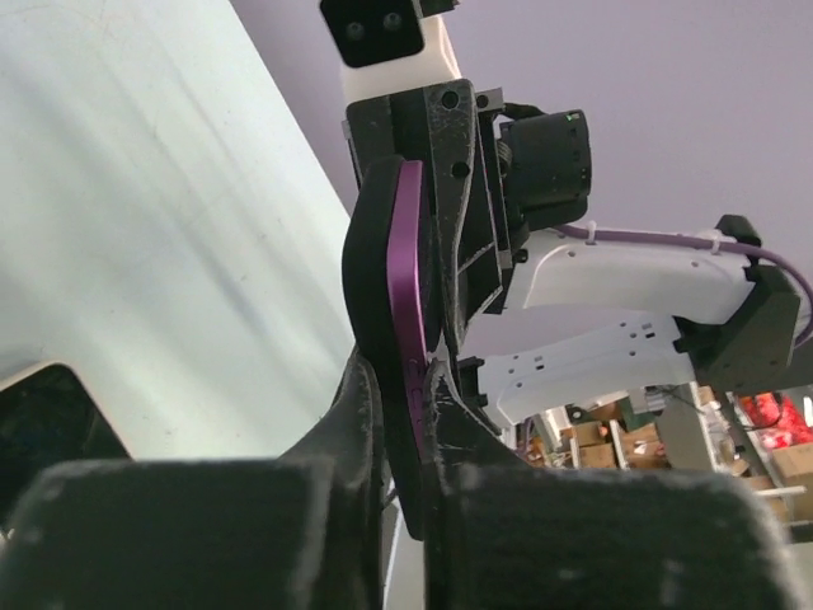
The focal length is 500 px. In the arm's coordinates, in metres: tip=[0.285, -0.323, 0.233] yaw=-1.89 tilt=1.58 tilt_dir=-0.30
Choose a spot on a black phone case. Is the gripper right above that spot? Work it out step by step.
Black phone case: at (369, 267)
Where the gripper would land: left of the picture
Gap right in the picture ≈ -0.036 m (measured parallel to the ground, though from here the point appears right of the landing spot)
Gap up in the picture ≈ 0.007 m
Picture right, in the arm's axes = (cos(yaw), sin(yaw)) = (cos(-1.89), sin(-1.89)) = (-0.314, -0.949)
Picture up, in the arm's axes = (-sin(yaw), cos(yaw)) = (0.949, -0.314)
Move = gap right × picture right + gap up × picture up = -0.036 × (-0.314, -0.949) + 0.007 × (0.949, -0.314) = (0.018, 0.032) m
New position = tip + move = (0.285, -0.323) + (0.018, 0.032) = (0.303, -0.291) m
Length of the move = √(0.018² + 0.032²) = 0.037 m
Lined up (within 0.02 m)? 0.037 ≥ 0.02, so no
